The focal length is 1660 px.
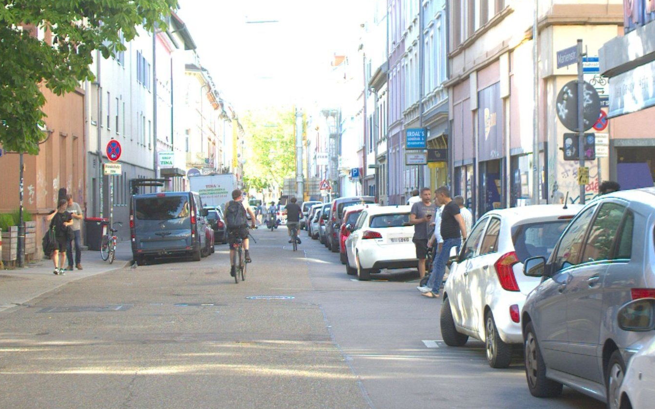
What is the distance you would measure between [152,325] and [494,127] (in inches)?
977

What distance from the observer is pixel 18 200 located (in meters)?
44.1

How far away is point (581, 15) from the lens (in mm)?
32542

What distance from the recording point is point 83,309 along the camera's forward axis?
78.9ft

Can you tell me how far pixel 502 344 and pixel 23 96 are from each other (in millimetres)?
18870

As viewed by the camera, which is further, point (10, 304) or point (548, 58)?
point (548, 58)

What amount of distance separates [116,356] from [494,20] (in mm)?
29269

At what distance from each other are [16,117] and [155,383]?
19727 mm

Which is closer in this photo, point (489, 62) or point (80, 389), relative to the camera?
point (80, 389)

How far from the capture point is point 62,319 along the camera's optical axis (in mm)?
21923

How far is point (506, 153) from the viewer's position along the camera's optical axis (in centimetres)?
4159

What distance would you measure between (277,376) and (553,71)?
20.8 m

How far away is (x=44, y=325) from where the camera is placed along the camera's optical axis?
21.2 meters

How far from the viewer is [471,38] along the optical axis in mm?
49950

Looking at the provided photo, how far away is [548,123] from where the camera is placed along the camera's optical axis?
3291cm

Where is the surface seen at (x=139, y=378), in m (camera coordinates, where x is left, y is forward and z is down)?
(1.63, 14.41, 1.50)

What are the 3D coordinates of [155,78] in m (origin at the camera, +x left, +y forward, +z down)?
(7.95, 76.83, -5.76)

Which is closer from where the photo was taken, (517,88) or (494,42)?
(517,88)

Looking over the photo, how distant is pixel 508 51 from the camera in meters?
41.5

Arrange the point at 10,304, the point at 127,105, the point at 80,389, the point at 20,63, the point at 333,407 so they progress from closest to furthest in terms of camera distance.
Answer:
1. the point at 333,407
2. the point at 80,389
3. the point at 10,304
4. the point at 20,63
5. the point at 127,105

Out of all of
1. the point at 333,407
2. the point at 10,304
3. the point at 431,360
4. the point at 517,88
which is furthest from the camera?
the point at 517,88

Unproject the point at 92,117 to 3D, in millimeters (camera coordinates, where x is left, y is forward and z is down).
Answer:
(7464, 52834, -2751)

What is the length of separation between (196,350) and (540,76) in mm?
20391
